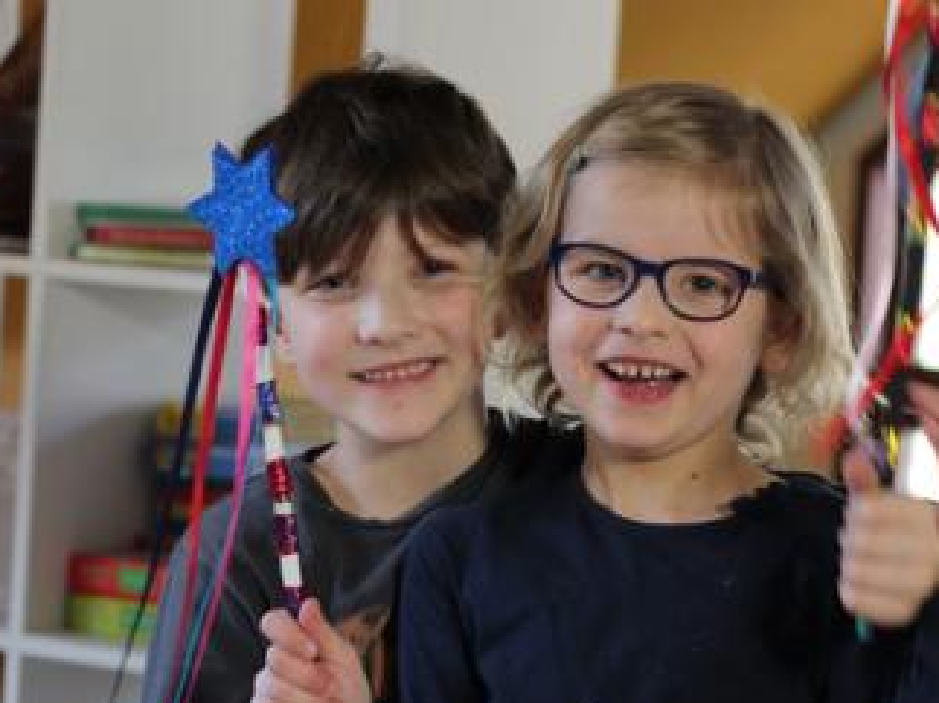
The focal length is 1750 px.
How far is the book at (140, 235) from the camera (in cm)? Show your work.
Edges: (84, 233), (211, 238)
Real size ≈ 15.3 cm
Apparent size = sqrt((211 - 84)^2 + (238 - 233)^2) = 127 px
Depth = focal length * real size / apparent size = 1750 * 15.3 / 127 = 210.8 cm
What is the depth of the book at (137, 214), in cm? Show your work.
Edges: (76, 214), (192, 215)
Real size ≈ 14.0 cm
Apparent size = sqrt((192 - 76)^2 + (215 - 214)^2) = 116 px
Depth = focal length * real size / apparent size = 1750 * 14.0 / 116 = 211.2 cm
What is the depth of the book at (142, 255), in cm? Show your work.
Edges: (73, 251), (212, 261)
Real size ≈ 16.8 cm
Apparent size = sqrt((212 - 73)^2 + (261 - 251)^2) = 139 px
Depth = focal length * real size / apparent size = 1750 * 16.8 / 139 = 211.5 cm
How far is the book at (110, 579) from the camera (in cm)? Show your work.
Edges: (66, 568), (163, 581)
Real size ≈ 12.0 cm
Apparent size = sqrt((163 - 66)^2 + (581 - 568)^2) = 98 px
Depth = focal length * real size / apparent size = 1750 * 12.0 / 98 = 214.3 cm
